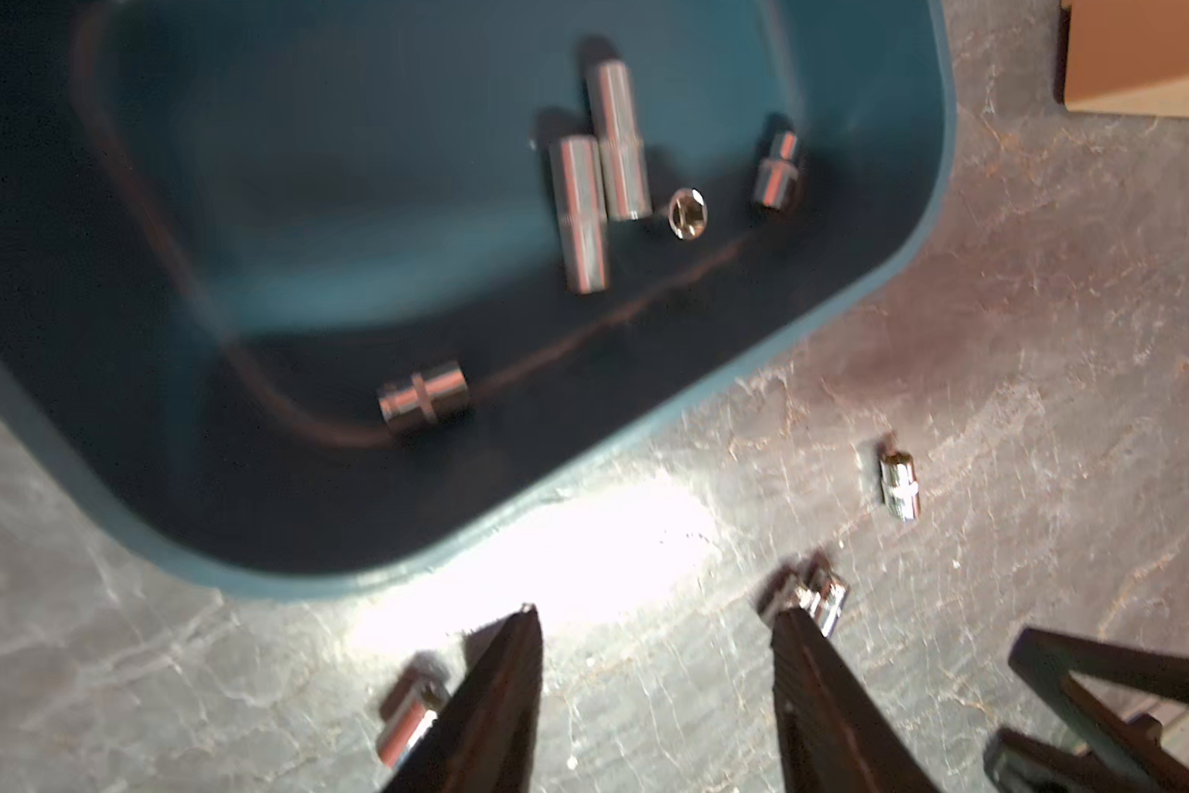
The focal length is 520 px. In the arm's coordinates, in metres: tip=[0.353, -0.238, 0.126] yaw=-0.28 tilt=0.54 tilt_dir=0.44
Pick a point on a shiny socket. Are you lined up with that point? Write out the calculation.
Shiny socket: pixel (609, 83)
Spot straight below the gripper: (533, 448)
Error right in the image ~ 0.025 m
Error up in the image ~ 0.120 m
Image right, in the arm's axes = (cos(yaw), sin(yaw)) = (cos(-0.28), sin(-0.28)) = (0.961, -0.276)
Image up, in the arm's axes = (-sin(yaw), cos(yaw)) = (0.276, 0.961)
Move = error right * image right + error up * image up = 0.025 * (0.961, -0.276) + 0.120 * (0.276, 0.961) = (0.057, 0.108) m
New position = tip + move = (0.353, -0.238) + (0.057, 0.108) = (0.410, -0.130) m
Length of the move = sqrt(0.057**2 + 0.108**2) = 0.122 m
Lined up (within 0.02 m)? 0.122 >= 0.02, so no
